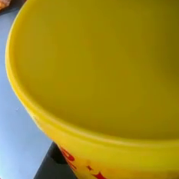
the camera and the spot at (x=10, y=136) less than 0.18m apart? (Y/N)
N

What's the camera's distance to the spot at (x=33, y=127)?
0.36m

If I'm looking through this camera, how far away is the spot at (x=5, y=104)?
0.39m

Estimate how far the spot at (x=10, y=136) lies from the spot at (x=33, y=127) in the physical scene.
0.03m

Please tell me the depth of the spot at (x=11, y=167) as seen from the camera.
0.32m

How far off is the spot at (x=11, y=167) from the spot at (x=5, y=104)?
0.11m

